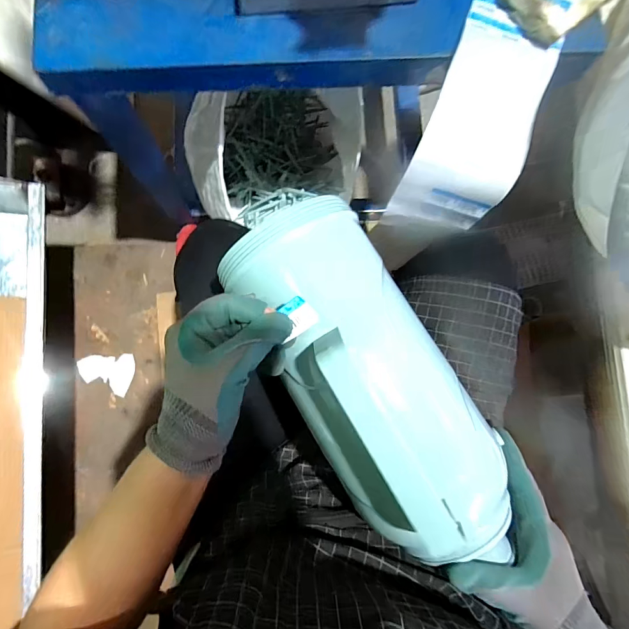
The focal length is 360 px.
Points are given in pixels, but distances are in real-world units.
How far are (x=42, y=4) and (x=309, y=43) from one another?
31.6cm

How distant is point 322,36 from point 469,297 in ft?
1.12

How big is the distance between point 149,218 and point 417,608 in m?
1.16

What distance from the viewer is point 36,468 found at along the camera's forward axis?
586mm

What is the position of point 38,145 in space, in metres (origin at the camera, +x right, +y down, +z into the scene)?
(-0.767, -0.465, 0.948)

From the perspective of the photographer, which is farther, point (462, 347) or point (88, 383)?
point (88, 383)

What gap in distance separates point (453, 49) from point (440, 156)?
0.12 m

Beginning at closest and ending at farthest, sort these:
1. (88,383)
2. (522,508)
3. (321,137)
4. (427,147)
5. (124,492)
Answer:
(124,492), (522,508), (427,147), (88,383), (321,137)

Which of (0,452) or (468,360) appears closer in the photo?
(468,360)

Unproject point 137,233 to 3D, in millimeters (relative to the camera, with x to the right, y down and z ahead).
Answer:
(-567, -253, 1107)

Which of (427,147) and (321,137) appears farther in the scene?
(321,137)

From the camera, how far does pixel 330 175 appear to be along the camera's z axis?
819mm

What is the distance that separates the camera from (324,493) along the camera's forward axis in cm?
39.1

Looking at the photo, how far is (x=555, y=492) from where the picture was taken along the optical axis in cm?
74.6

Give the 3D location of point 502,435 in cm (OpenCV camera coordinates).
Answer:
(17.2, 11.3, 34.5)

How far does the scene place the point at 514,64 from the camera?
1.442ft

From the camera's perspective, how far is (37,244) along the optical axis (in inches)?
25.02

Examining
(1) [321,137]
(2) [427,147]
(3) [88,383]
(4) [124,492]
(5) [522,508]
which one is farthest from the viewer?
(1) [321,137]

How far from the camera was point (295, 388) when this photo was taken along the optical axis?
318 millimetres

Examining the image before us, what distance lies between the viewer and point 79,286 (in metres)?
0.87

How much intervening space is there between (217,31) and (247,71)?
0.169 feet

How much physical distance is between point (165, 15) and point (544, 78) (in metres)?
0.44

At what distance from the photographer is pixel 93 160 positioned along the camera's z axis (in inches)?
41.25
